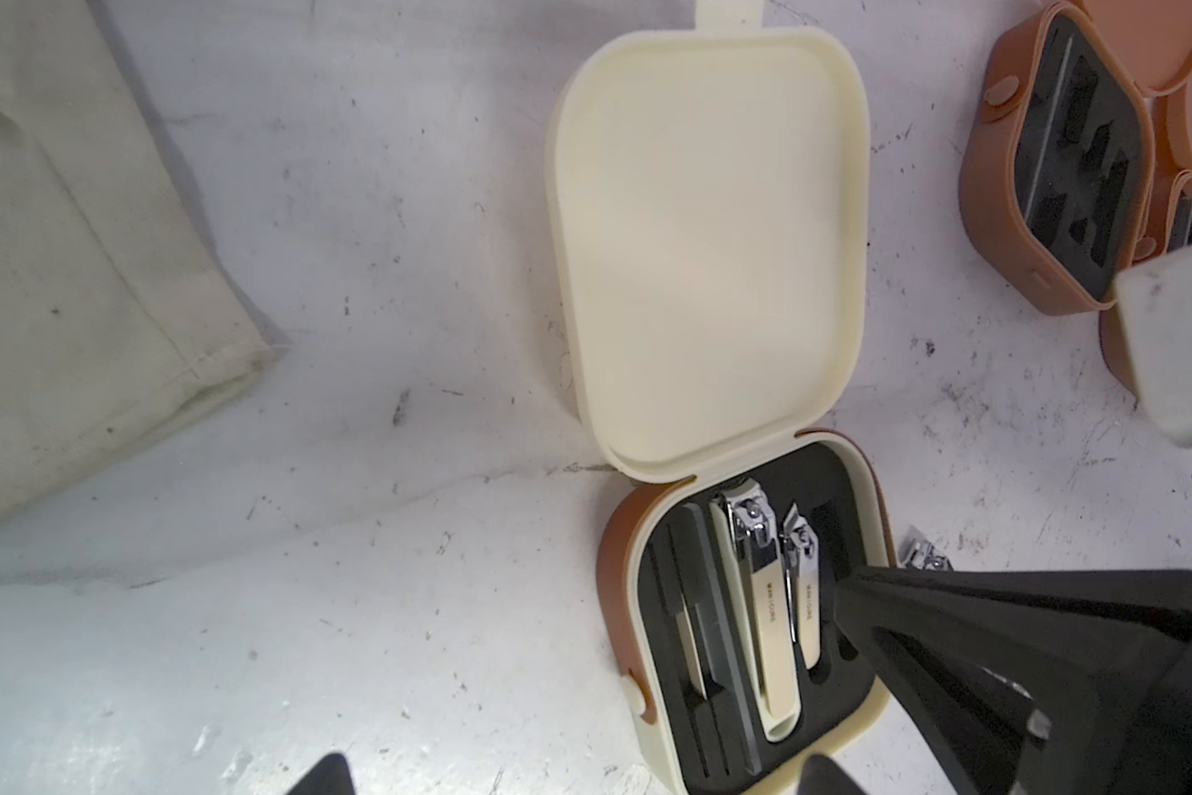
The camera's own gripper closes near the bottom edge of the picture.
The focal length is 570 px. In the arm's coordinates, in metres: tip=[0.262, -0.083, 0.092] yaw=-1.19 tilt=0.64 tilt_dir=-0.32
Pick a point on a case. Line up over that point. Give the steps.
Case: pixel (707, 135)
Going straight down, the gripper lands at: (469, 653)
Offset right in the image ≈ 0.059 m
Offset up in the image ≈ 0.136 m
Image right, in the arm's axes = (cos(yaw), sin(yaw)) = (cos(-1.19), sin(-1.19)) = (0.372, -0.928)
Image up, in the arm's axes = (-sin(yaw), cos(yaw)) = (0.928, 0.372)
Move = offset right · image right + offset up · image up = 0.059 · (0.372, -0.928) + 0.136 · (0.928, 0.372) = (0.148, -0.004) m
Goal = tip + move = (0.262, -0.083) + (0.148, -0.004) = (0.410, -0.087) m
Length of the move = √(0.148² + (-0.004)²) = 0.148 m
Lined up already (within 0.02 m)? 0.148 ≥ 0.02, so no
